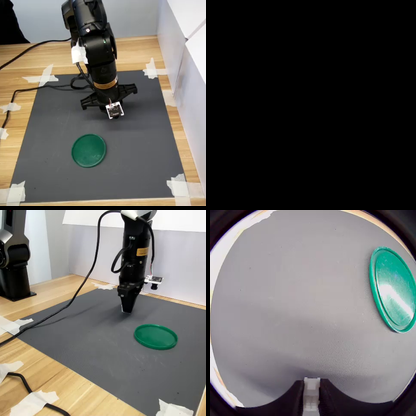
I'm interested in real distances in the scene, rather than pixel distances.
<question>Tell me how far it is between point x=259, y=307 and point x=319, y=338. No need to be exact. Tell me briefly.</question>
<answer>Close to 5 cm.</answer>
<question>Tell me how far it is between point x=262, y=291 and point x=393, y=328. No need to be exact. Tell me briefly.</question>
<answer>Close to 11 cm.</answer>
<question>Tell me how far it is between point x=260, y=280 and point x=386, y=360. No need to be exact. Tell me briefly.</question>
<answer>Close to 13 cm.</answer>
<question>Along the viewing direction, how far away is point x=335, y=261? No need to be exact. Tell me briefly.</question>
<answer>8 cm.</answer>
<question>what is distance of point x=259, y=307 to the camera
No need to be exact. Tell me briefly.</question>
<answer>Somewhere near 9 cm.</answer>
